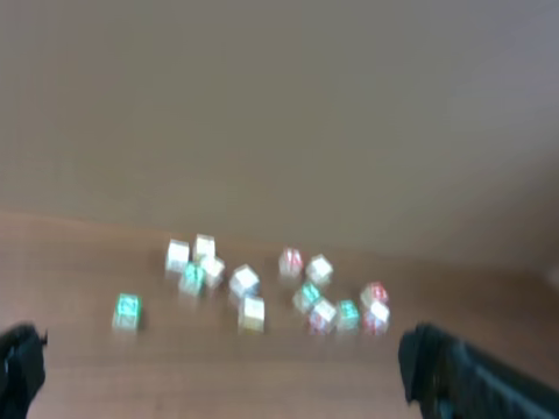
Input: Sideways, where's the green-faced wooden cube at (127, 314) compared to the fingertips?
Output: 0.127m to the left
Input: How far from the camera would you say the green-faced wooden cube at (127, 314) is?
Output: 0.474m
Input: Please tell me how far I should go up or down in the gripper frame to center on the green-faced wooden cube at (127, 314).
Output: 0.254m down
